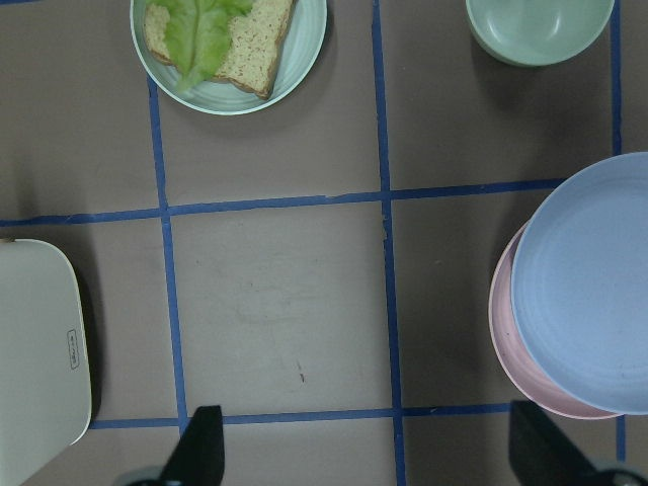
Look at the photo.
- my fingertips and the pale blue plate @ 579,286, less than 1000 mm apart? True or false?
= true
